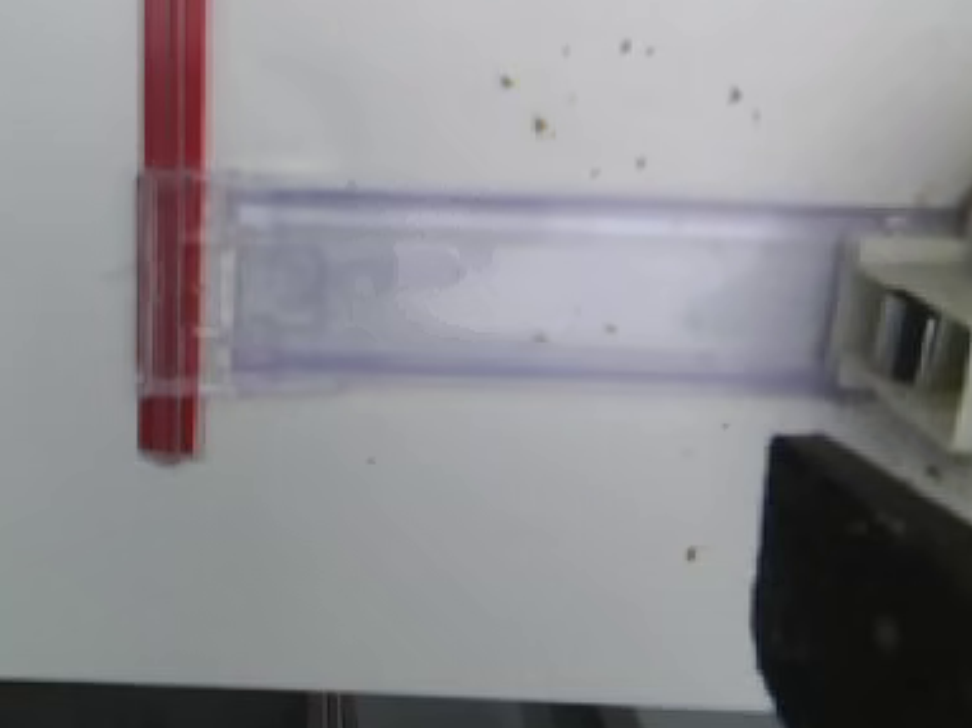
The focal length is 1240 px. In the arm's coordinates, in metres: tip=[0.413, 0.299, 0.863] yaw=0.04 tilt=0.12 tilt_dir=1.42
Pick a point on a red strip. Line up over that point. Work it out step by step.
Red strip: at (176, 295)
Where the gripper would land: (327, 258)
Error right in the picture ≈ -0.027 m
Error up in the picture ≈ -0.006 m
Picture right, in the arm's axes = (cos(yaw), sin(yaw)) = (cos(0.04), sin(0.04)) = (0.999, 0.040)
Picture up, in the arm's axes = (-sin(yaw), cos(yaw)) = (-0.040, 0.999)
Move = error right · picture right + error up · picture up = -0.027 · (0.999, 0.040) + (-0.006) · (-0.040, 0.999) = (-0.027, -0.007) m
New position = tip + move = (0.413, 0.299) + (-0.027, -0.007) = (0.386, 0.292) m
Length of the move = √((-0.027)² + (-0.007)²) = 0.028 m
Lined up before the move (within 0.02 m)? 0.028 ≥ 0.02, so no
